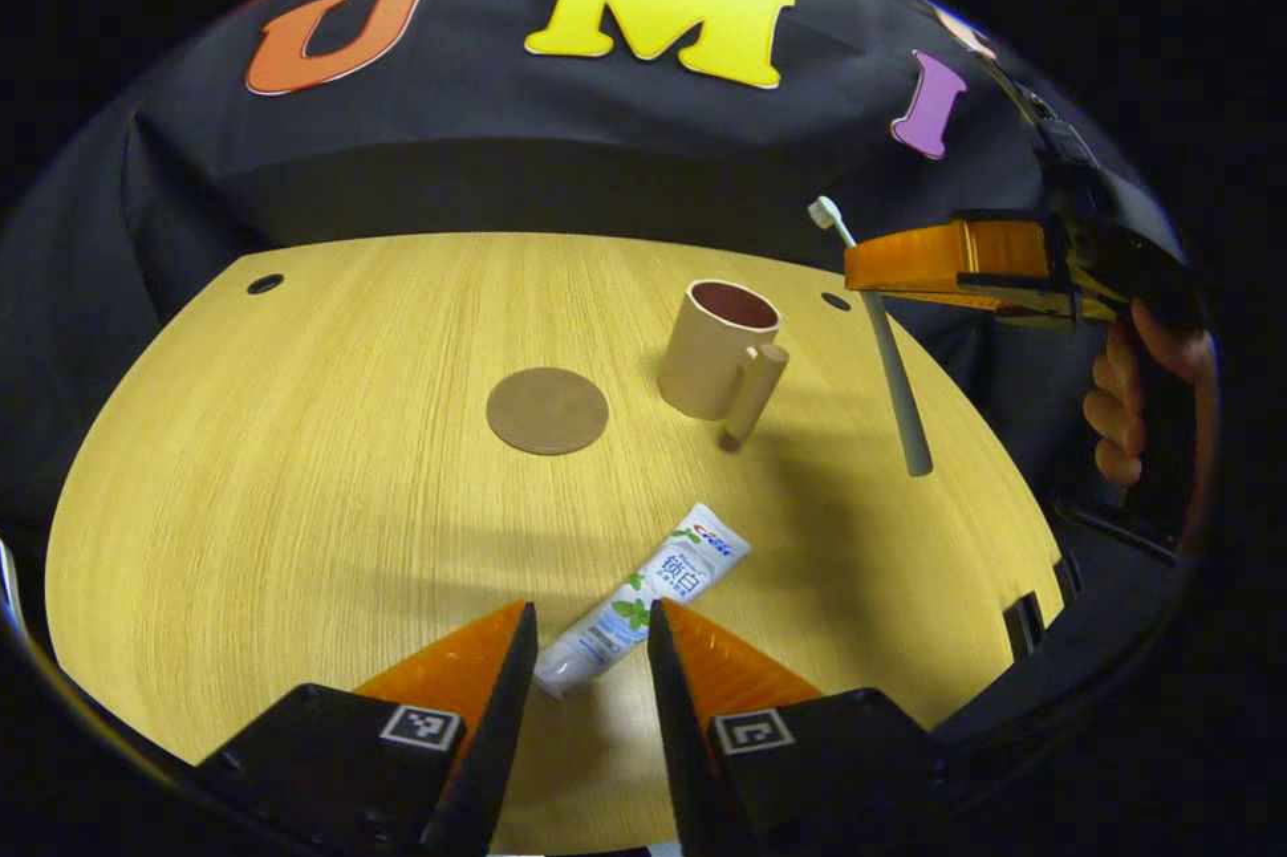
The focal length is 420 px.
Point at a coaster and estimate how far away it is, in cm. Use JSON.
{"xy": [547, 407], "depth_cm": 35.2}
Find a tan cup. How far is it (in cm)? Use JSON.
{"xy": [723, 361], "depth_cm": 32.2}
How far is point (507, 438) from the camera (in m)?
0.324
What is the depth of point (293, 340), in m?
0.354
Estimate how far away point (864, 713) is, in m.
0.061
